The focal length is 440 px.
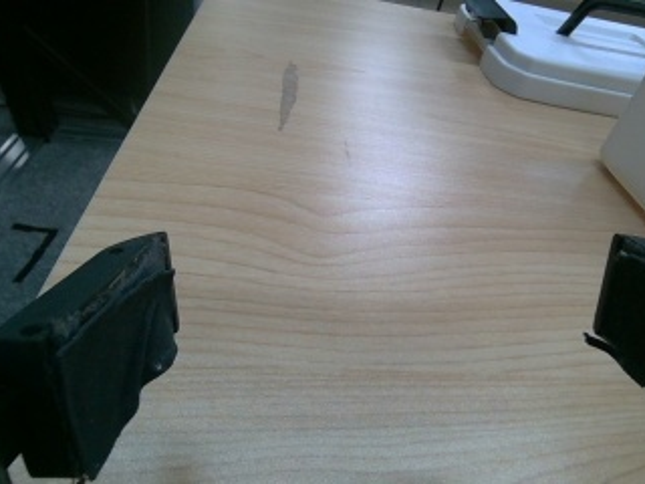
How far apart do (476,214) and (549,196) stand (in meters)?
0.061

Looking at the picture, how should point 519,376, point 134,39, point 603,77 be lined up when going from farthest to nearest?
point 134,39 → point 603,77 → point 519,376

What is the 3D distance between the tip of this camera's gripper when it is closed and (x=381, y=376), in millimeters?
56

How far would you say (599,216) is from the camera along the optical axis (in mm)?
253

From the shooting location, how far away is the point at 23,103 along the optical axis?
48.52 inches

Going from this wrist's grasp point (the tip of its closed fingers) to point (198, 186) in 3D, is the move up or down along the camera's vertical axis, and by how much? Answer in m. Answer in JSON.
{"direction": "up", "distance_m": 0.034}

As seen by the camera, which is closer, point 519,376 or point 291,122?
point 519,376

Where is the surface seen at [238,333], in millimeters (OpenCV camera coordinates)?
(-29, 33, 157)

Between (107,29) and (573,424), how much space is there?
1390mm

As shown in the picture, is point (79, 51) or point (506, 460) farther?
point (79, 51)

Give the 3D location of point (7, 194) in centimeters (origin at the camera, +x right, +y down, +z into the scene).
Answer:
(-83.2, -12.5, 118.5)

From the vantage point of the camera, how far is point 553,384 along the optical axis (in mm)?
161

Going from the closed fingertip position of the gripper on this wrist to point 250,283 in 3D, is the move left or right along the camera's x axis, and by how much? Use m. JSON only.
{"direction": "left", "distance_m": 0.042}

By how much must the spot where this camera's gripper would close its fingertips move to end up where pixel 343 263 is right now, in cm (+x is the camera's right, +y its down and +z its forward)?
(-0.5, 0.2, 7.8)

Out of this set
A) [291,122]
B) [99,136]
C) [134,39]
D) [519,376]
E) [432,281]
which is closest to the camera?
[519,376]

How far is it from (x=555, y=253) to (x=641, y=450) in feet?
0.331

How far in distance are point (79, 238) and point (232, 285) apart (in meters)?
0.065

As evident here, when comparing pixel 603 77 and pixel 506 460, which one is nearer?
pixel 506 460

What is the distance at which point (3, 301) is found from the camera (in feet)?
3.127

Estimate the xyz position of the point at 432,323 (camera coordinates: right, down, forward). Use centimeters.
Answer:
(4.4, 3.3, 17.4)

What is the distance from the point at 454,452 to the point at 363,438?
30mm

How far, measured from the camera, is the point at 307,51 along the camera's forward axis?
1.203ft

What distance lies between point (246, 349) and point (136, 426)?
0.040 metres

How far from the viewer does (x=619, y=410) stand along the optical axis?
157mm

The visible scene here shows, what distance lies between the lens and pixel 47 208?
1.172 m

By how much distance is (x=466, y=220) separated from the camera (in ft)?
0.750

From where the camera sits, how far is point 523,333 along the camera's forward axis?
177mm
